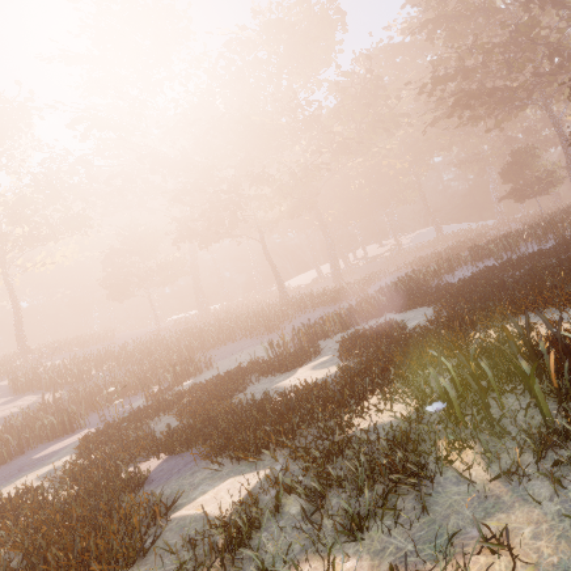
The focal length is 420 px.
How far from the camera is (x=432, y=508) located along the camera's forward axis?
4628 mm

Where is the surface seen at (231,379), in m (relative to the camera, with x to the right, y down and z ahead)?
(-1.98, 3.42, 16.37)

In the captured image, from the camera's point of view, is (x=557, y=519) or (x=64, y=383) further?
(x=64, y=383)

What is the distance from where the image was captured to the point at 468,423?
607cm

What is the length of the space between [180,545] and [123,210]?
173ft

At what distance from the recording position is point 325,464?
22.1 ft

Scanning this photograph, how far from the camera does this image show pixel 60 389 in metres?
30.3

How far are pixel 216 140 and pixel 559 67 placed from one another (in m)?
35.3

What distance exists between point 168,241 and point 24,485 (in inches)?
2242

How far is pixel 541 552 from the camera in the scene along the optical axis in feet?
11.5

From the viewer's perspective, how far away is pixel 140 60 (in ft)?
171

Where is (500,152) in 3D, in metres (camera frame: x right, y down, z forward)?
(28.41, -17.59, 51.86)

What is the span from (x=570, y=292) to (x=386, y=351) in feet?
15.4

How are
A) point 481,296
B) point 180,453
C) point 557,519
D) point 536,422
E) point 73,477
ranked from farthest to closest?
point 481,296 > point 73,477 > point 180,453 > point 536,422 > point 557,519

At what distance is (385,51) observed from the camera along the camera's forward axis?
167 feet

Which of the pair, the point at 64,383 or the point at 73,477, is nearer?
the point at 73,477

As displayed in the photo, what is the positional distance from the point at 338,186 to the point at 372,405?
63.7 meters

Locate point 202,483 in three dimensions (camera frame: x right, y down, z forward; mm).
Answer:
(-1483, 3575, 8190)

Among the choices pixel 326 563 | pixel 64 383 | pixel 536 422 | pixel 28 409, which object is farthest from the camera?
pixel 64 383

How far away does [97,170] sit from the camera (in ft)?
161

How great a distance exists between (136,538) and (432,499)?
167 inches

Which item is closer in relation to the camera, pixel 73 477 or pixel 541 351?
pixel 541 351

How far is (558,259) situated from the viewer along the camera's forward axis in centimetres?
1411
